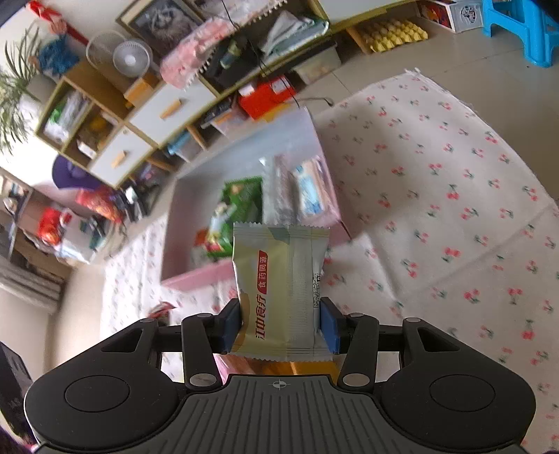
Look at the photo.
In terms of distance from the camera, does the surface at 84,293 exceed the pale beige packet at 281,290? Reply YES or NO.
=> YES
In terms of distance from the camera, does the green packet at 239,206 exceed the surface at 157,264? Reply YES or NO.
=> NO
In terms of distance from the camera, does the surface at 101,181 exceed the surface at 465,73? Reply YES or NO.
=> YES
In terms of distance from the camera, does the surface at 225,28 exceed the surface at 115,231? Reply YES or NO.
=> NO
From this vantage point, how far off is the surface at 398,194?
=> ~254 millimetres
Using depth, how far is the green packet at 239,206 from the pale beige packet at 281,290?
=> ~201 millimetres
Compute the norm of the vector from the surface at 84,293 to the surface at 115,231.
=> ~594 millimetres
